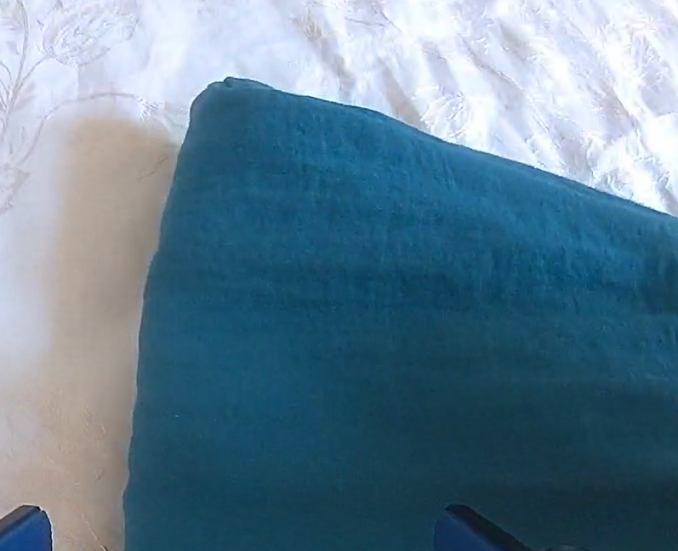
Operator: How far off is point x=305, y=57 from whoever took this picture, in cm?
Robot: Point x=305, y=57 is at a depth of 28.8 cm.
Operator: Say whether point x=538, y=212 sits closer to the lens than point x=168, y=139 does. Answer yes or no.
Robot: Yes.
Operator: camera to point x=572, y=492 distance pls
Measure in cm.
Robot: The scene depth at point x=572, y=492 is 17.2 cm.
Operator: For this image, determine the depth of point x=386, y=229. Measure in cm.
Robot: The distance between the lens and point x=386, y=229 is 18.8 cm.
